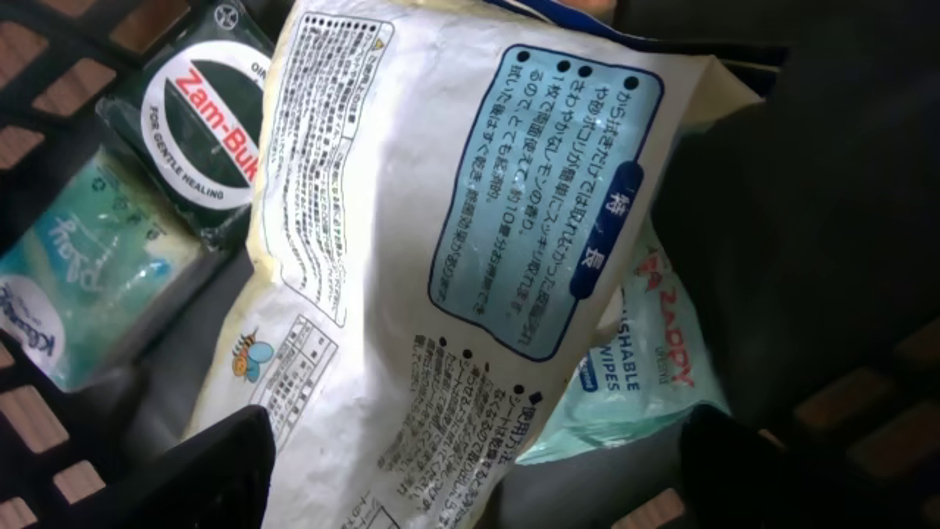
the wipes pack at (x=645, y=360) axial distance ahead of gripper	4.4 cm
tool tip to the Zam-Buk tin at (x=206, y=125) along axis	9.4 cm
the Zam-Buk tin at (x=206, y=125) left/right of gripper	left
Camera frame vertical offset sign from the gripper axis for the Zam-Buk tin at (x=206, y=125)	up
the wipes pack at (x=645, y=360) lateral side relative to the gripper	right
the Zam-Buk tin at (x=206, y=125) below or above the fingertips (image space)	above
